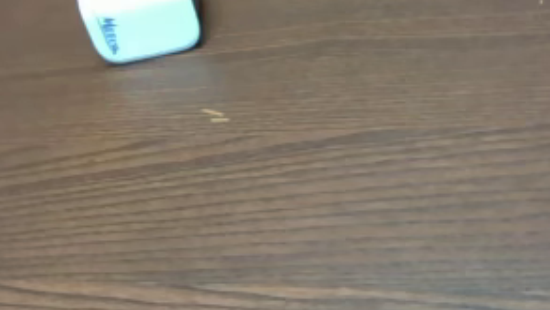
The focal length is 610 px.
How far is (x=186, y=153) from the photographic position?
1.392 feet

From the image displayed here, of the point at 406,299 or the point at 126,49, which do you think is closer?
the point at 406,299

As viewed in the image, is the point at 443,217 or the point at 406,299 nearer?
the point at 406,299

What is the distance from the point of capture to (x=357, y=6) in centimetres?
50.5

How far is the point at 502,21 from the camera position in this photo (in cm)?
45.1

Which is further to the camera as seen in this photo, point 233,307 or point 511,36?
point 511,36

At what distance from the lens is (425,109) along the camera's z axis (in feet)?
1.326

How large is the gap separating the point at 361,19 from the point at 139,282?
0.271 metres

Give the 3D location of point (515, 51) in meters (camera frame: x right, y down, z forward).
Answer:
(0.166, -0.070, 0.425)

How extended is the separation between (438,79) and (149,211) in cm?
21.4

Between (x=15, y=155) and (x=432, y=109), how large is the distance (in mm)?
309

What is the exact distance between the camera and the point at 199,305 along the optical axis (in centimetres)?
33.4

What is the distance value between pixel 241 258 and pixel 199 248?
28 millimetres

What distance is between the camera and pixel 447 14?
47.1 cm

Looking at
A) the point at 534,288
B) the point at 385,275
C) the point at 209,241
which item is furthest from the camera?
the point at 209,241

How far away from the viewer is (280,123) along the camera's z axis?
42.5cm

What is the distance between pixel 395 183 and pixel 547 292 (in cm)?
10.7

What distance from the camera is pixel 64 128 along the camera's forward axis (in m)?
0.476

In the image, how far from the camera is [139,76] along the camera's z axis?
1.650 feet

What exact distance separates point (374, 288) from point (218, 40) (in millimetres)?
274

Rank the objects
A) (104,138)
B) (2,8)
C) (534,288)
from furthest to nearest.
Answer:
1. (2,8)
2. (104,138)
3. (534,288)

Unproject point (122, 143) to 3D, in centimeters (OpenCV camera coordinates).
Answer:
(-11.1, -0.7, 44.8)

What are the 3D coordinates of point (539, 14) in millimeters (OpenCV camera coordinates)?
(192, -101, 449)
